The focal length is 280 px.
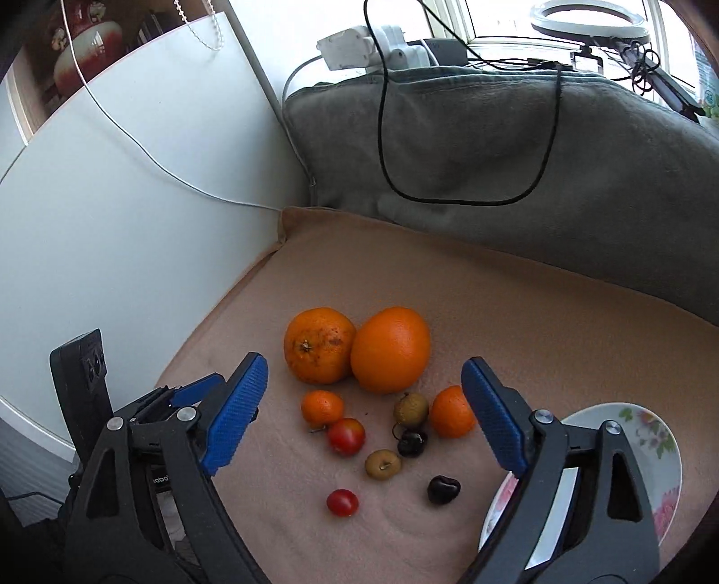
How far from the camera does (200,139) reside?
288 mm

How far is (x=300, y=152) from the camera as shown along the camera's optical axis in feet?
1.293

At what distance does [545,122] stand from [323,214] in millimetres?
335

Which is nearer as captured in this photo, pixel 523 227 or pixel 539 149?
pixel 539 149

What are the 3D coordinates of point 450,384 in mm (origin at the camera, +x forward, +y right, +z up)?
(233, 82, -93)

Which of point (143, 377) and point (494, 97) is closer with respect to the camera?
point (494, 97)

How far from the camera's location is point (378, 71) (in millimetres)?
227

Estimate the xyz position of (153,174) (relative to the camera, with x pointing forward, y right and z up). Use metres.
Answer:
(0.257, -0.263, 0.137)

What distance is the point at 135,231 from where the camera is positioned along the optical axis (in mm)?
262

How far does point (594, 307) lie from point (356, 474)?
28.4 cm

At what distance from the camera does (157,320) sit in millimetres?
317

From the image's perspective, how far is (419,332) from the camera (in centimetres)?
23.6

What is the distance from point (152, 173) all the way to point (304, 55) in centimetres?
29.6

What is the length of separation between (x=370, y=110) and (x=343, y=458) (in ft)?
1.171

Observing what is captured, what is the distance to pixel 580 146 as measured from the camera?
14.7 centimetres

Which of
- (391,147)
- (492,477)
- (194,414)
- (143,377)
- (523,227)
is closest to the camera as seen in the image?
(194,414)

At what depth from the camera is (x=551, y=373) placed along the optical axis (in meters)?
0.200

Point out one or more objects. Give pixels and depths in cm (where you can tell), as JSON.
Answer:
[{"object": "grey blanket", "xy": [494, 148], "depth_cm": 20.4}, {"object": "white panel", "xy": [134, 179], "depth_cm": 23.9}, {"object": "ring light", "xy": [589, 19]}, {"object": "peach cloth", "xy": [516, 314], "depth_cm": 24.8}, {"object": "looping black cable", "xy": [380, 143]}, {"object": "flowered white plate", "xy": [647, 444]}]
